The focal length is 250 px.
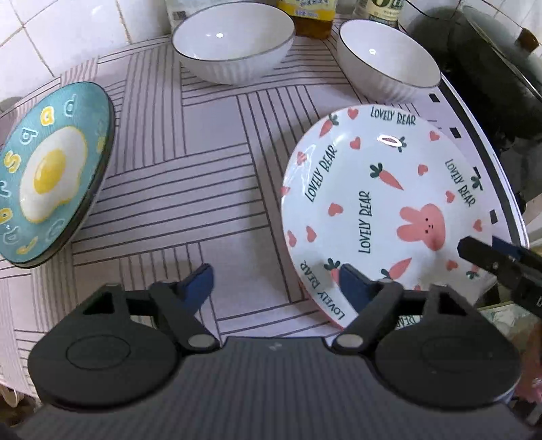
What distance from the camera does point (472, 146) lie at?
25.5 cm

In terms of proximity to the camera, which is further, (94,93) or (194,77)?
(194,77)

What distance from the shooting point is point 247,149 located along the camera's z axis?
8.72 inches

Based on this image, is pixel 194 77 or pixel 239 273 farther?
pixel 194 77

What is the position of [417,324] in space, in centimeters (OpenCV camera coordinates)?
(4.3, 3.1, 6.4)

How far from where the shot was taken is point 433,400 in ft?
0.125

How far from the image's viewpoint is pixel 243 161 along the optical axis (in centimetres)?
21.8

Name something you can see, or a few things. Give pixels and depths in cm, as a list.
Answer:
- flat-lying rabbit plate (373, 190): 21.4 cm

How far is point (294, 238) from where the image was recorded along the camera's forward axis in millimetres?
178

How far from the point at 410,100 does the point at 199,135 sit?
0.751 feet

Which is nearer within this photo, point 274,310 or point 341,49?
point 274,310

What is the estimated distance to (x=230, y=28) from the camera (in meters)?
0.236

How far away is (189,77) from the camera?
0.802 feet

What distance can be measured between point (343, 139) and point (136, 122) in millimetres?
211

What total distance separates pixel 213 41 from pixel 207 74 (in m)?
0.081

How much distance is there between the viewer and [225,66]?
20.0cm

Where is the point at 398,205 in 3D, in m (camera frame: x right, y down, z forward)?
(0.112, -0.017, 0.212)

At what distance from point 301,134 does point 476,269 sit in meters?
0.211
